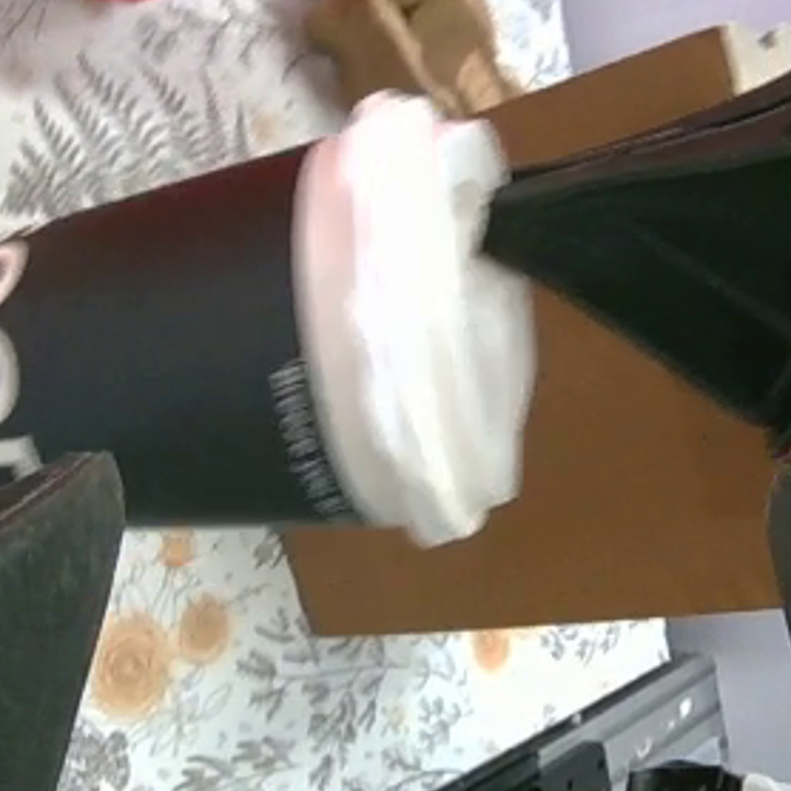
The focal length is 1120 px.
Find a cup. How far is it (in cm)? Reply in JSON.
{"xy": [285, 337], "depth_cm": 19.4}
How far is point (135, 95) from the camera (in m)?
0.51
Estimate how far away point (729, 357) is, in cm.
24.4
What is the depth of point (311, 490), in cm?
20.5
